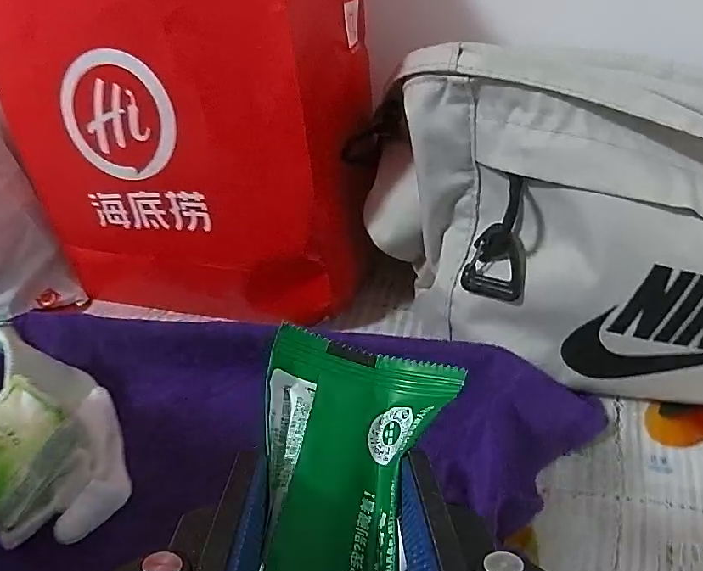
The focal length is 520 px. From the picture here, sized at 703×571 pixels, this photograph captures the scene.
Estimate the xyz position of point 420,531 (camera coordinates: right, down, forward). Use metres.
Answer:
(0.013, 0.044, 0.087)

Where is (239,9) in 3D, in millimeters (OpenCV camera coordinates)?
(-51, -131, 217)

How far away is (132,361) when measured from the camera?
0.31m

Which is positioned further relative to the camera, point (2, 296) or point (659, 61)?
point (2, 296)

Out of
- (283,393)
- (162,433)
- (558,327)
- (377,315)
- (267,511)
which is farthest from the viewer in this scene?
(377,315)

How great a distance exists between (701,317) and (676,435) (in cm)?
7.8

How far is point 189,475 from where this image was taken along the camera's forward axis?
10.13 inches

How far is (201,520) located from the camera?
8.5 cm

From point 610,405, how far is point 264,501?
0.25m

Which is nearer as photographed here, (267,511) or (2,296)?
(267,511)

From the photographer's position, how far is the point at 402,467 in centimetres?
10.9

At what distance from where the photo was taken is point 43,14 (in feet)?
0.77

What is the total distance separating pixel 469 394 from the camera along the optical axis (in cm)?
25.8

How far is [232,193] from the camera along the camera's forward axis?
28.3 cm

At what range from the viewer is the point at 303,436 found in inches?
4.76

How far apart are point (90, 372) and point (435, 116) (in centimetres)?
26.4

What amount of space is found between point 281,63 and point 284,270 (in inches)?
4.90

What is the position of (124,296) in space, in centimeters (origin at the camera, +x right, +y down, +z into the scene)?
(-17.4, 0.6, 37.5)

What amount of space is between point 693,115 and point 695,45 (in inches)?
5.09

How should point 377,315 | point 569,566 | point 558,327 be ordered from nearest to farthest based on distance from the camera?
point 569,566
point 558,327
point 377,315

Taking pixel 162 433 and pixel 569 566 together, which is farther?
pixel 162 433

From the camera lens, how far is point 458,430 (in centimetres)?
25.4

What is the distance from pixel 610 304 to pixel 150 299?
0.30 meters
